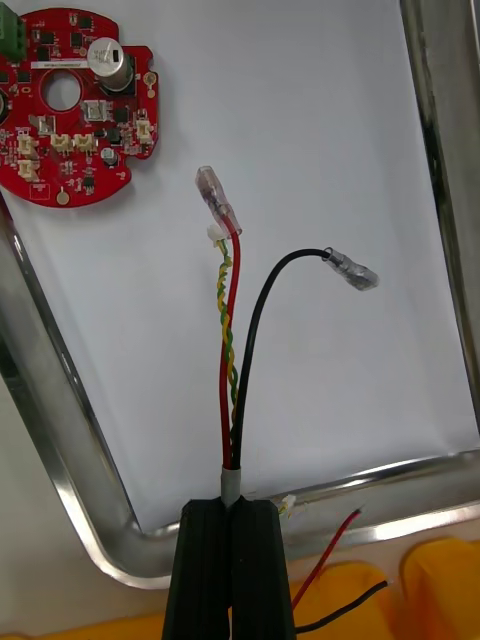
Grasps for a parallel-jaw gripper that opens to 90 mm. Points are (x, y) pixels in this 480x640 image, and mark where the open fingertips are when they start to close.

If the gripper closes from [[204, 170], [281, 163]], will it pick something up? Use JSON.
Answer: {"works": false, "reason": "slips"}

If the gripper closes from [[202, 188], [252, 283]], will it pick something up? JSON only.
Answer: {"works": false, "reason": "slips"}

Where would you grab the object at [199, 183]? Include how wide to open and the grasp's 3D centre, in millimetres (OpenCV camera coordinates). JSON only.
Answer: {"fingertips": [[193, 255], [265, 242]], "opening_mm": 37, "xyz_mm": [-1, -36, 200]}

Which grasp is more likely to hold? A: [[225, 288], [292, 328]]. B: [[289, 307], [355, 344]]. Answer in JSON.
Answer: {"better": "A", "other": "misses"}

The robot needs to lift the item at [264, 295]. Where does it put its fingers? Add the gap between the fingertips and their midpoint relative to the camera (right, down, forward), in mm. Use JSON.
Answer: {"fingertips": [[240, 287], [287, 316]], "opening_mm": 27, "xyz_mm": [16, -9, 194]}

